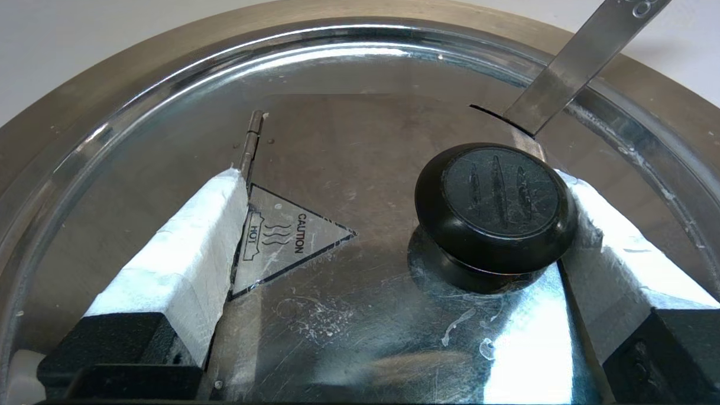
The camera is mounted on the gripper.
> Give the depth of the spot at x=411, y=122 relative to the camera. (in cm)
It's 16.8 centimeters away.
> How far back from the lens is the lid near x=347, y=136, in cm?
The lid near x=347, y=136 sits about 16.3 centimeters away.
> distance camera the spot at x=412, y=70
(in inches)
It's roughly 7.2 inches from the lens.
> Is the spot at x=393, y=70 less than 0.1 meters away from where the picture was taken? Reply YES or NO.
NO
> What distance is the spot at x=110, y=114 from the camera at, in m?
Somewhere near 0.150 meters.
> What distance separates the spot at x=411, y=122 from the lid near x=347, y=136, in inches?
That's roughly 1.1 inches.
